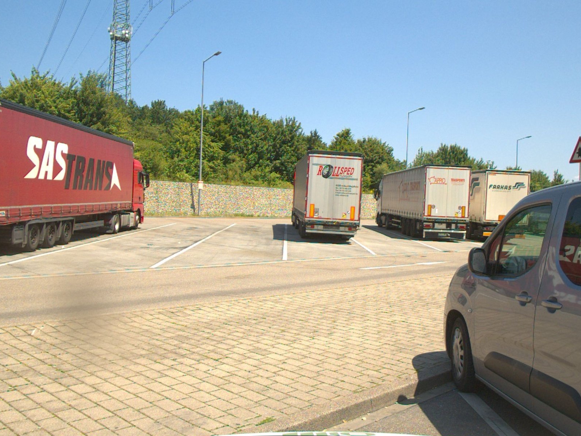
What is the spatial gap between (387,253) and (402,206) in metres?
15.0

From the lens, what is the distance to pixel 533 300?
12.6 ft

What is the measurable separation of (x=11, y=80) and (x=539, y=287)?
4468cm

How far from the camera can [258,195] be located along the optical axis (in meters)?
53.7

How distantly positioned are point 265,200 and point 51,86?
66.0 ft

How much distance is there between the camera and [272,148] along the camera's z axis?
59895 mm

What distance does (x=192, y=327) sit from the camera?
698 cm

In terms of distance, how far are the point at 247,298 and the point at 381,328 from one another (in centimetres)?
247

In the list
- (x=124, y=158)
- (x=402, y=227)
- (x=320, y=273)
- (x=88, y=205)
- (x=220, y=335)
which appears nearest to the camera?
(x=220, y=335)

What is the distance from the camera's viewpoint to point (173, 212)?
153ft

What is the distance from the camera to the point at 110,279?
1274 cm

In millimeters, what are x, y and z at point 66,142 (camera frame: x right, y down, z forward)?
(-7495, -2385, 19684)

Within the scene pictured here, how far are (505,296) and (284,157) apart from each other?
55.8 meters

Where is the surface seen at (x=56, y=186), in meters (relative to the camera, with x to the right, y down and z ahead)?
(-7.52, -0.96, 18.96)

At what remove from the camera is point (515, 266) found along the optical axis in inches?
179

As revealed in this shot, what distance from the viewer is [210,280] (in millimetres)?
12938

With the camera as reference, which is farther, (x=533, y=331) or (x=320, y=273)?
(x=320, y=273)

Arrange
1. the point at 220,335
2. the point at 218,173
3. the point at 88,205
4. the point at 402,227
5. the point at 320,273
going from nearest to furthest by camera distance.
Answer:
1. the point at 220,335
2. the point at 320,273
3. the point at 88,205
4. the point at 402,227
5. the point at 218,173

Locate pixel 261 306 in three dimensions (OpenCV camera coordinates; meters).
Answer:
(-0.42, 1.23, 8.55)

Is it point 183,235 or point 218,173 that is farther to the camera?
point 218,173

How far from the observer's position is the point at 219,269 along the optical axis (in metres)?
15.7

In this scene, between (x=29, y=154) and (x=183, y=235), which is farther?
(x=183, y=235)

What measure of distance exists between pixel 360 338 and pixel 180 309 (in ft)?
8.68
